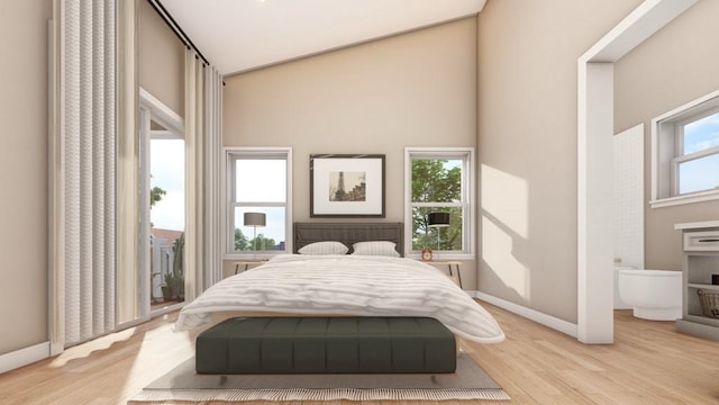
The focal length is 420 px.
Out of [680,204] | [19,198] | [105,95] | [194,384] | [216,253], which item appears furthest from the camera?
[216,253]

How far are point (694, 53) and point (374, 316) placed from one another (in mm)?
4298

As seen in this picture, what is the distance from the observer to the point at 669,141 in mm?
4695

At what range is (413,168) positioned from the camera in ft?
18.9

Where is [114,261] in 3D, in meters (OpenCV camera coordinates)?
(-1.85, 0.45, 3.21)

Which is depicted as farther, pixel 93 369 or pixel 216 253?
pixel 216 253

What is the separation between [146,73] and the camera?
13.2ft

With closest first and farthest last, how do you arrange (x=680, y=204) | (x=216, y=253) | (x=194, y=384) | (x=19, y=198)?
(x=194, y=384) → (x=19, y=198) → (x=680, y=204) → (x=216, y=253)

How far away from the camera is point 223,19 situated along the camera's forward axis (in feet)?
14.3

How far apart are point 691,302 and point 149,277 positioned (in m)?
4.87

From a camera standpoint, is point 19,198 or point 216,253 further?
point 216,253

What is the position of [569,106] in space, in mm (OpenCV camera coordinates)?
(1688, -774, 3424)

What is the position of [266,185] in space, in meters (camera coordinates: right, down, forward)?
(-1.25, -0.24, 5.74)

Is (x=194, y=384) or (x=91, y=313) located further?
(x=91, y=313)

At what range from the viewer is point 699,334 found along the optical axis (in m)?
3.46

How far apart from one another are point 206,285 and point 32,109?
108 inches

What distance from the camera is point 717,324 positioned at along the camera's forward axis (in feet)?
11.1

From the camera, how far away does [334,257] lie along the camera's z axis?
11.9ft

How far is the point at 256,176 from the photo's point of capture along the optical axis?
5762 mm

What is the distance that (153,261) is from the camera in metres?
4.41

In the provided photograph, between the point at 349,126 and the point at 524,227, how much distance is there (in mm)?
2576

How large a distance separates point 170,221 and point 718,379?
15.5 feet

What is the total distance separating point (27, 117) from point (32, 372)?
59.4 inches
